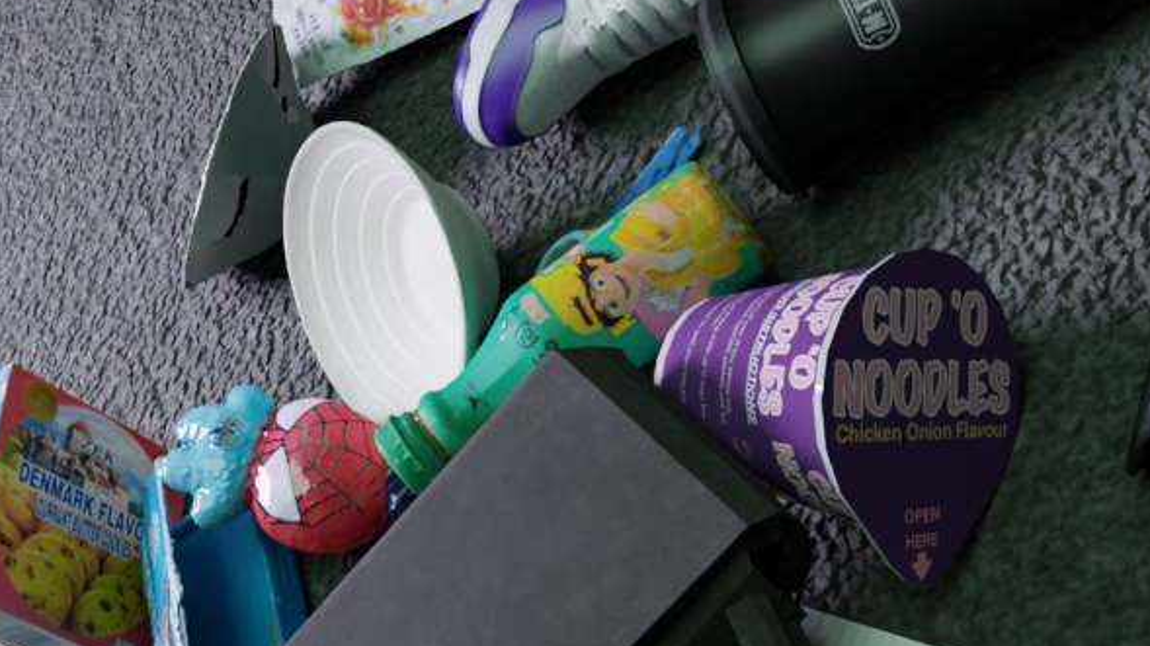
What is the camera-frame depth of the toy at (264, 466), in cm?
96.5
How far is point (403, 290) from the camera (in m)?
0.95
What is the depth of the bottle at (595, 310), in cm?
88.3
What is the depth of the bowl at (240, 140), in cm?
112.3
